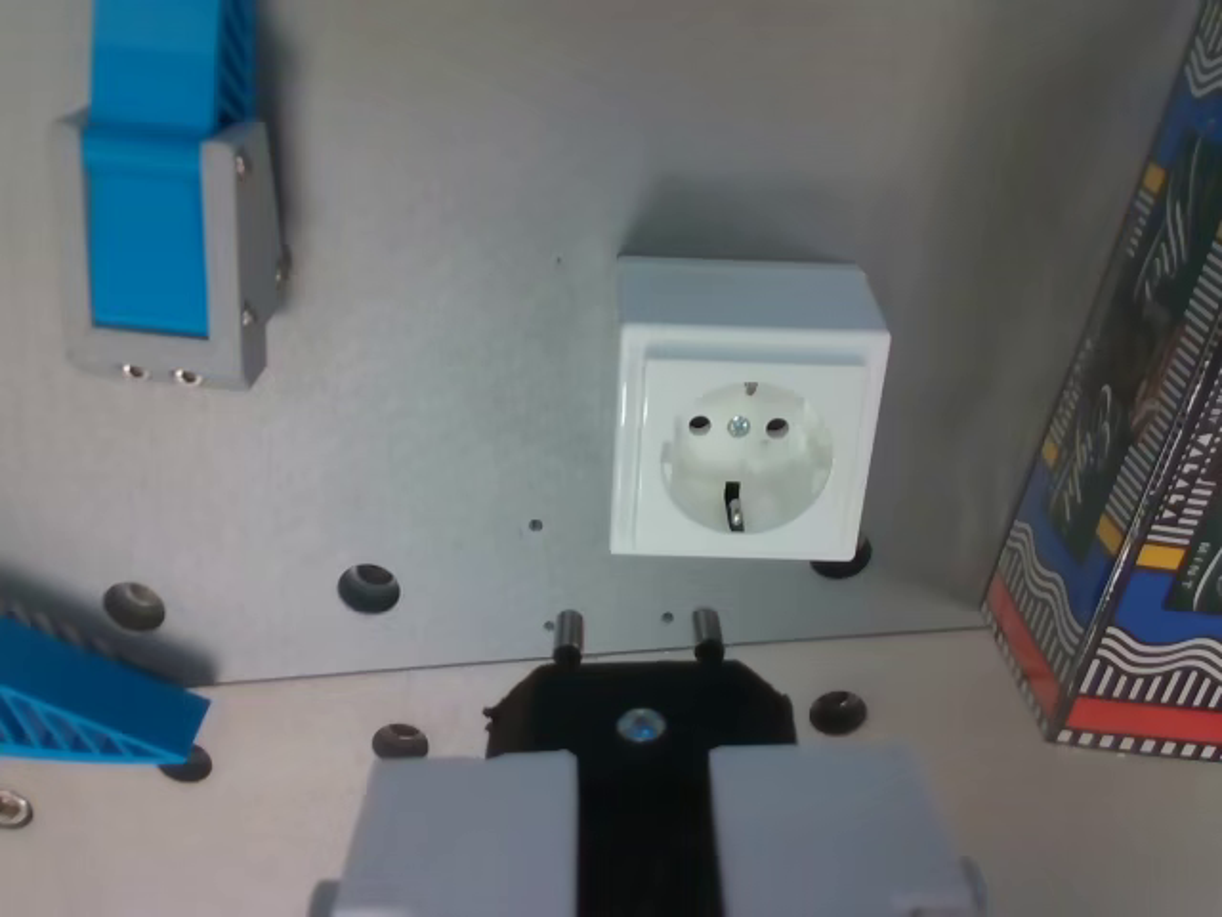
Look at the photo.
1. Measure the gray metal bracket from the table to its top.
40 mm
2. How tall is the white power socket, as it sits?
50 mm
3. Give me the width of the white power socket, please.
59 mm
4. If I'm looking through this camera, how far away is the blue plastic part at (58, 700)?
324 mm
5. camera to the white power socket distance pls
264 mm
